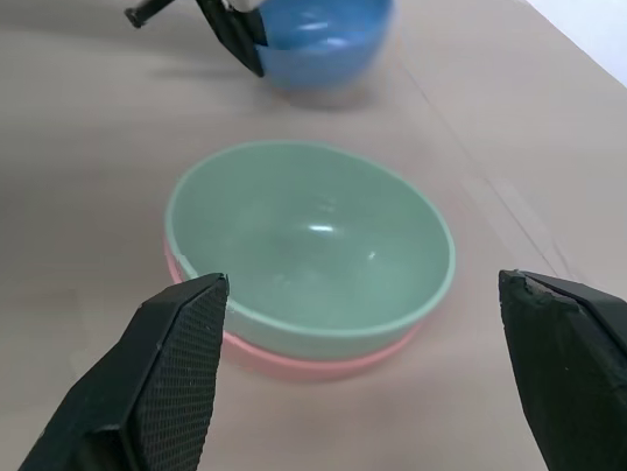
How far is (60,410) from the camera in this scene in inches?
2.35

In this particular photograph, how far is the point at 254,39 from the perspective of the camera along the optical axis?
1.090ft

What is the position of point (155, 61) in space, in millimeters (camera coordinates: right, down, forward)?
(-128, -141, 373)

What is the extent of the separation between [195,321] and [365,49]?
0.33 metres

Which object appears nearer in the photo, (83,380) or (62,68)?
(83,380)

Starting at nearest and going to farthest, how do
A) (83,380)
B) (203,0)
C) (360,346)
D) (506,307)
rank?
(83,380)
(506,307)
(360,346)
(203,0)

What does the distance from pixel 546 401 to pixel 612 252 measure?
0.37 m

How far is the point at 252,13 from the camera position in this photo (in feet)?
1.05

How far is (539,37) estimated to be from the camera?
689mm

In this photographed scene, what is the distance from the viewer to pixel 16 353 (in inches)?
8.29

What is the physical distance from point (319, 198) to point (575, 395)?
0.22 metres

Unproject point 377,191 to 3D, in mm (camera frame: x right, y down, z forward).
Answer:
(38, -26, 272)

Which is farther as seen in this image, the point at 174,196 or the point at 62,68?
the point at 62,68

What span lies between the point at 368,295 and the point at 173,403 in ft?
0.64

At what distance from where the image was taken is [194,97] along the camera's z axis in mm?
358

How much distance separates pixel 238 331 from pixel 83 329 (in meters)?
0.09

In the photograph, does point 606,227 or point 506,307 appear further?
point 606,227

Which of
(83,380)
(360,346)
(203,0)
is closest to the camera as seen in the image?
(83,380)

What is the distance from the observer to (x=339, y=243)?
10.96 inches

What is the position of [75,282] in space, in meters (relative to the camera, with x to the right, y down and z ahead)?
(-0.123, 0.024, 0.239)

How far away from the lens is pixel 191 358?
0.08m

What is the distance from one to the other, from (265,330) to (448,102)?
366 millimetres

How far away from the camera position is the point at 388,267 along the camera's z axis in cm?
26.2
